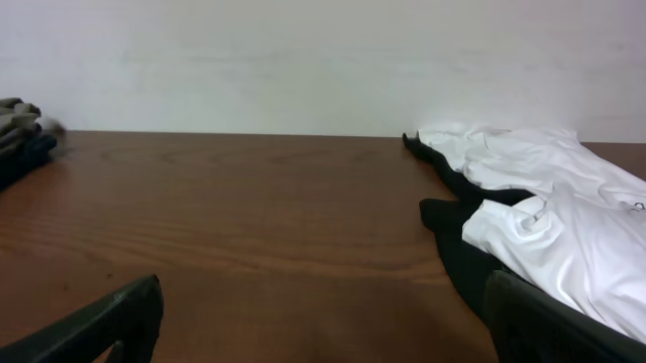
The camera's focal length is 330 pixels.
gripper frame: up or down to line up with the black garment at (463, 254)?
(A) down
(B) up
A
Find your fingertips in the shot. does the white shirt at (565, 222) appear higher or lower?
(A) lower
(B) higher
B
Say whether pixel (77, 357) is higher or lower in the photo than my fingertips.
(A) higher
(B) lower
B
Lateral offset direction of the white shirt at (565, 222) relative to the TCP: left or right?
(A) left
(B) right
B
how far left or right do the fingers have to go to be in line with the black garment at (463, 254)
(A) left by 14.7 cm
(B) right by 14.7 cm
B
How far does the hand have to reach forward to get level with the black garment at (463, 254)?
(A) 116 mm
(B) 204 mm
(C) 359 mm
B
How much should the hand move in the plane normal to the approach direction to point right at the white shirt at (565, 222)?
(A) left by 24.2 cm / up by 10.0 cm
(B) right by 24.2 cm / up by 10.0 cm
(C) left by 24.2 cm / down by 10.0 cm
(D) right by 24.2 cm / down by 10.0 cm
D
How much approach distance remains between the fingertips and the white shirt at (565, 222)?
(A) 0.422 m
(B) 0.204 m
B
